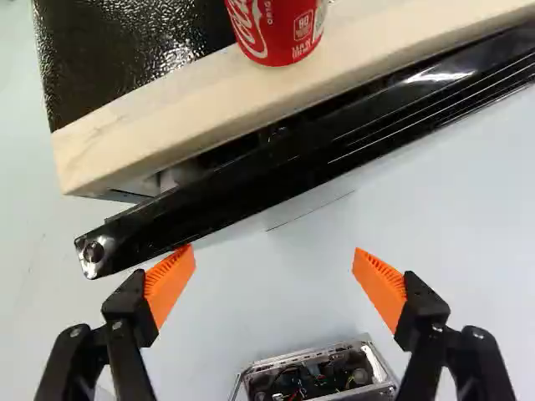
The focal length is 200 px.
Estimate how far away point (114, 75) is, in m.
0.153
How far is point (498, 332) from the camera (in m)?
0.809
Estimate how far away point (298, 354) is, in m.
0.810
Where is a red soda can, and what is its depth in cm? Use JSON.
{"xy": [277, 32], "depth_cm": 12.4}
